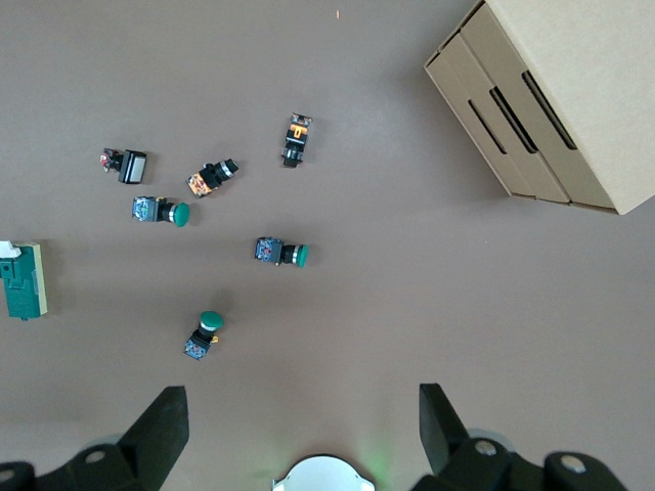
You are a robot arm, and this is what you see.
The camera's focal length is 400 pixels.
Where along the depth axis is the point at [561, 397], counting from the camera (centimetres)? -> It's about 69.3 centimetres away.
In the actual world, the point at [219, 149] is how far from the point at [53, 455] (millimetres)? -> roughly 653 millimetres
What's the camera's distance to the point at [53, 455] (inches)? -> About 28.9 inches from the camera.
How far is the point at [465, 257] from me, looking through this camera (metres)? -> Close to 0.644 metres.
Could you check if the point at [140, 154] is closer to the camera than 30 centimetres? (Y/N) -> N.
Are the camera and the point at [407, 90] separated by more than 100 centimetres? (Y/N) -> N.
